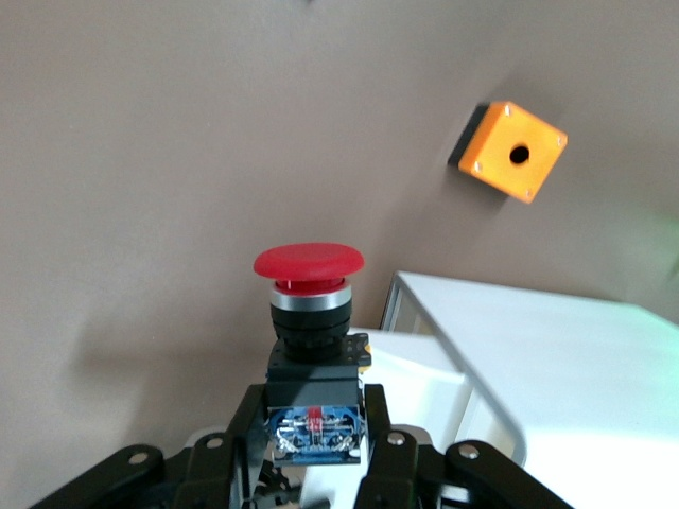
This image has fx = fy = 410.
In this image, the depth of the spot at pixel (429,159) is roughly 18 in.
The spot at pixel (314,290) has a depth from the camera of 6 in.
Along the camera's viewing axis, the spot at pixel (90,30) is 15 in out.
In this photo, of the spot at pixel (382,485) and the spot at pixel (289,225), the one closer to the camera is the spot at pixel (382,485).
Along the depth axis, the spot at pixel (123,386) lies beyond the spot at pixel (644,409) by 8 in.
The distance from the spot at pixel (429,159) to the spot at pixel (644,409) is 12 in.
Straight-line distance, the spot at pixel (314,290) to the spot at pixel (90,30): 15 in.
